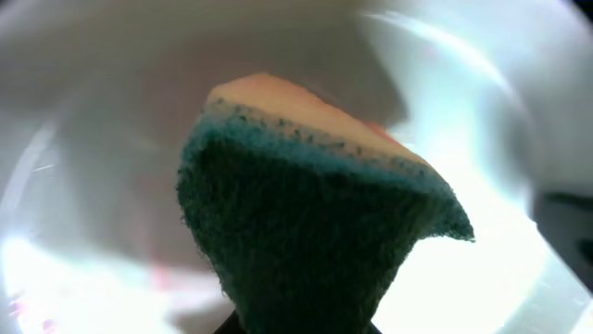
### Distance of the sponge located at (306, 231) relative to the point at (69, 251)? A rough figure will do.
3 in

### Distance of the point at (574, 237) relative to the point at (316, 94)?
(A) 15 in
(B) 7 in
(C) 3 in
(D) 33 in
(C)

### Distance of the point at (141, 160) relative to the point at (195, 73)? A rough figure will do.
1 in

### Distance of the point at (429, 123) relative to the point at (156, 161)?
(A) 3 in
(B) 6 in
(C) 11 in
(D) 2 in
(A)

### Out of the point at (69, 251) and the sponge located at (306, 231), which one is the farther away?
(A) the point at (69, 251)
(B) the sponge located at (306, 231)
(A)

### What's the depth to the point at (429, 123)?
(A) 3 in
(B) 6 in
(A)

### please estimate depth for the point at (195, 73)
(A) 6 in
(B) 3 in
(B)

